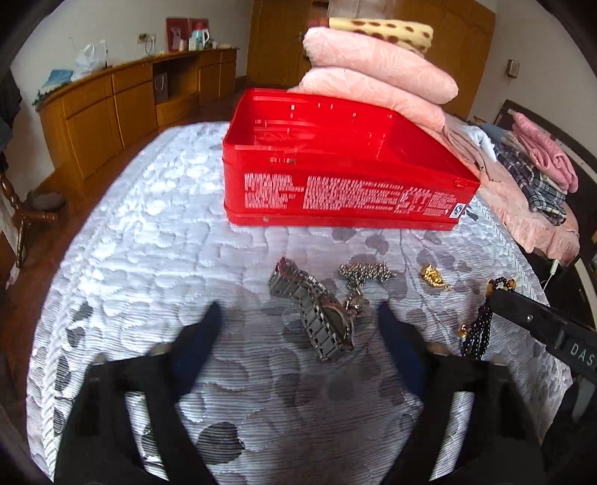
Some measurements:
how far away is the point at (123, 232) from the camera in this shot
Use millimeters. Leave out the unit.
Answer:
156
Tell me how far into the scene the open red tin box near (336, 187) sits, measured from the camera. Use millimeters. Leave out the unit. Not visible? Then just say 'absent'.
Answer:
161
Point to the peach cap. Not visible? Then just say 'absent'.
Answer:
absent
